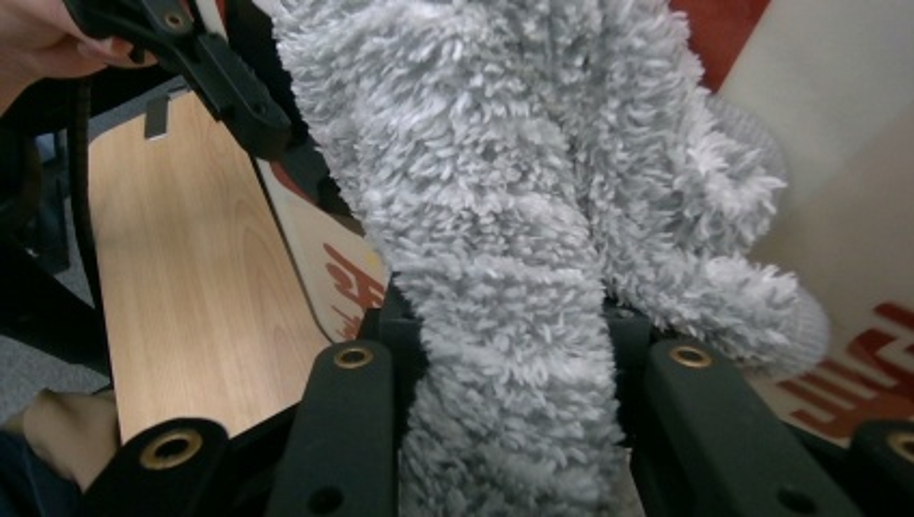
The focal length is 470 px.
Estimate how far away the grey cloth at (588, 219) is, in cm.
7.6
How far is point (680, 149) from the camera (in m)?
0.073
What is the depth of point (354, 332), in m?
0.270
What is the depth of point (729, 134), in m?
0.076
